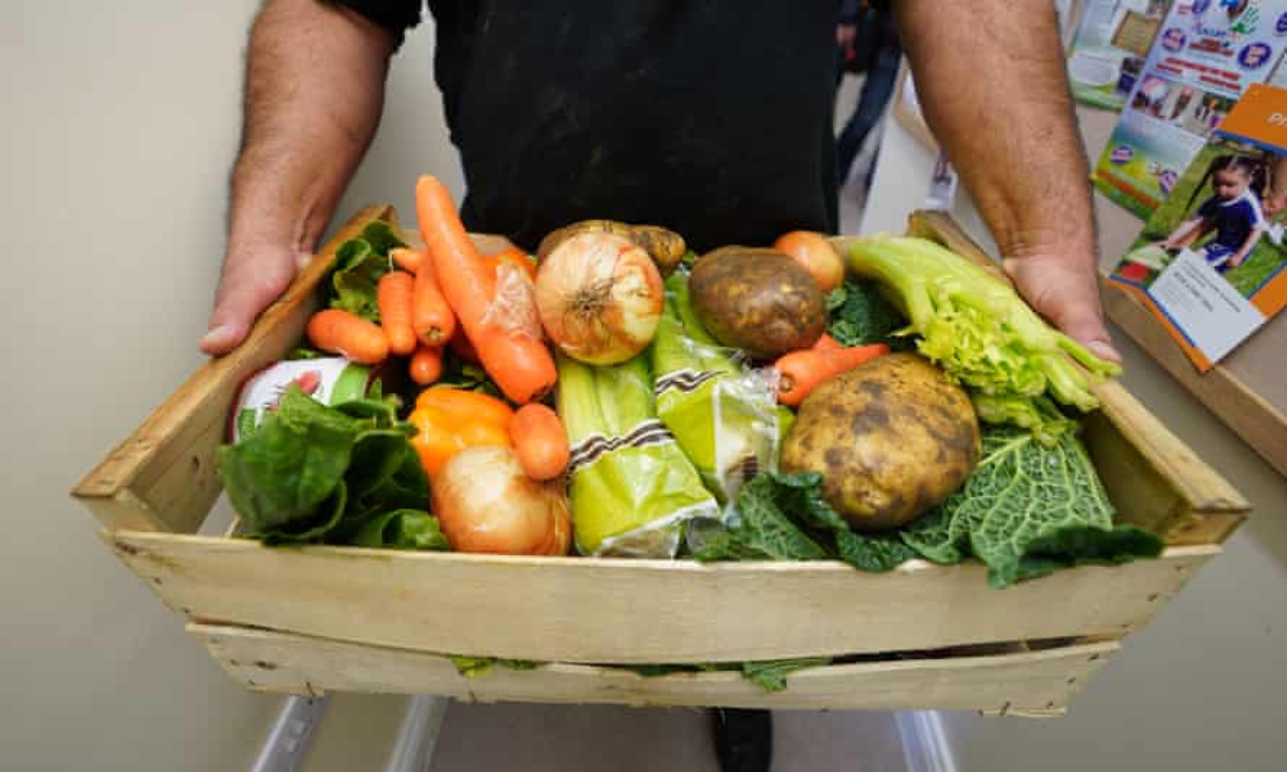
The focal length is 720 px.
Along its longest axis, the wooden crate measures 48.1 cm.
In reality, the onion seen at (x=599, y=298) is 6.8 cm wide.
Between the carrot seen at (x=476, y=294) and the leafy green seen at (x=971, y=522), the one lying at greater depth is the carrot.
